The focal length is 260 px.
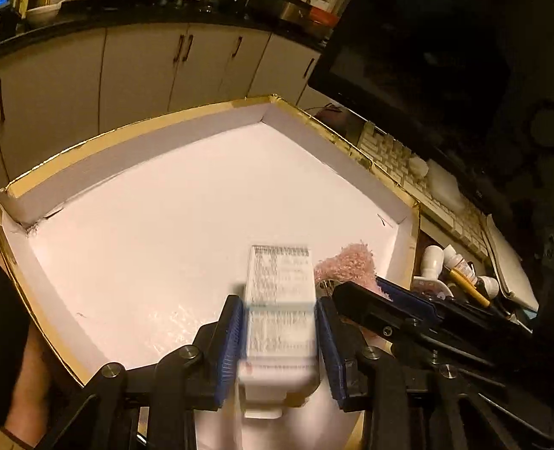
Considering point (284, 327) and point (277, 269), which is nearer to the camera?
point (284, 327)

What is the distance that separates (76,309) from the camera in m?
0.10

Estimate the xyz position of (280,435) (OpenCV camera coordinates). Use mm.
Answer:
(2, 109, 105)

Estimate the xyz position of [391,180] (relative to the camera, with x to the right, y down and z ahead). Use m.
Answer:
(0.135, -0.054, 0.288)

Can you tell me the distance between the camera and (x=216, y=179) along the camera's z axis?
8.55 inches

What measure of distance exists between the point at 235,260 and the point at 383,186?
20.7 cm

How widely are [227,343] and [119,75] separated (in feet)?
3.14

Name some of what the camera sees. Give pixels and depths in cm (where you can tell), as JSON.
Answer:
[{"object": "white medicine box", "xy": [279, 287], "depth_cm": 11.9}, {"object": "toy", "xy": [345, 262]}, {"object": "monitor", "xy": [430, 49], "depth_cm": 27.5}]

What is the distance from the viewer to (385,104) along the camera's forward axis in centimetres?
35.7

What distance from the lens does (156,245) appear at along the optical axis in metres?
0.15

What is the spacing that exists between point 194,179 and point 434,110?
371 mm

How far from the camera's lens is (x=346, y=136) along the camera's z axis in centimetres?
37.4

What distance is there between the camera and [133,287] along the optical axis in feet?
0.43

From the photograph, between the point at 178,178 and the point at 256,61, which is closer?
the point at 178,178

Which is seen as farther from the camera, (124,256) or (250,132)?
(250,132)

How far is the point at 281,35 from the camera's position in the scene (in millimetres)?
1287

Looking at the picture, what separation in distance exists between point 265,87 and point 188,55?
0.72 meters

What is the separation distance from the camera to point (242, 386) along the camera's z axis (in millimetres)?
89
